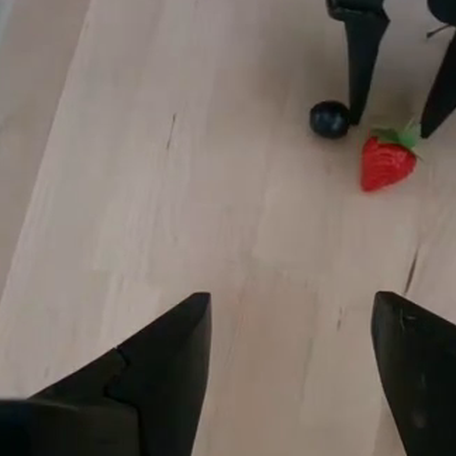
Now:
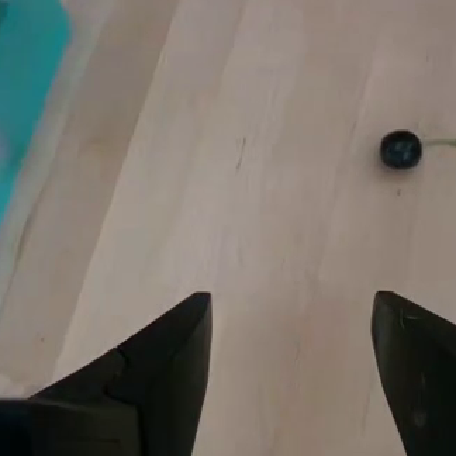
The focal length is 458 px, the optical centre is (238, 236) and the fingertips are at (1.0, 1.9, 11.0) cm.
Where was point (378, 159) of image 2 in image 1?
[308, 131]
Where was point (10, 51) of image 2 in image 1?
out of view
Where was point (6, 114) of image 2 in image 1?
out of view
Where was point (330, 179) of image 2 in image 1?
[261, 152]
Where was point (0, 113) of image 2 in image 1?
out of view
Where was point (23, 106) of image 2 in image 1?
out of view
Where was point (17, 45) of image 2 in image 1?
out of view
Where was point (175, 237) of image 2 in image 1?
[105, 220]
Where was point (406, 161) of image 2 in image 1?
[334, 131]
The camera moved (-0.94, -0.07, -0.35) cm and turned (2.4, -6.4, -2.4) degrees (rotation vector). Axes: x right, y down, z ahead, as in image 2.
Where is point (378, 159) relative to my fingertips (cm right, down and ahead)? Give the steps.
Same point in image 1: (308, 131)
Lens distortion: small, but the shift is too small to rely on once the turn is undone
Depth ≈ 29.1 cm
Right of the camera = (x − centre x) × depth / focal length = (378 − 238) × 29.1 / 458 = 8.9 cm
Down from the camera = (y − centre y) × depth / focal length = (159 − 236) × 29.1 / 458 = -4.9 cm
Offset = (right, down, depth) − fingertips = (8.9, -4.9, 29.1) − (1.0, 1.9, 11.0) = (7.9, -6.8, 18.1) cm
Would the fingertips close on that exact spot? no
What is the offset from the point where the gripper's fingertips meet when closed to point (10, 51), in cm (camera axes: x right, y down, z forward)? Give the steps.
Same point in image 1: out of view, so can't triangulate
Depth ≈ 25.7 cm
Right of the camera ≈ -13.0 cm
Down from the camera ≈ -10.5 cm
Offset = (right, down, depth) − fingertips = (-13.0, -10.5, 25.7) − (1.0, 1.9, 11.0) = (-14.0, -12.4, 14.7) cm
Would the fingertips close on that exact spot? no
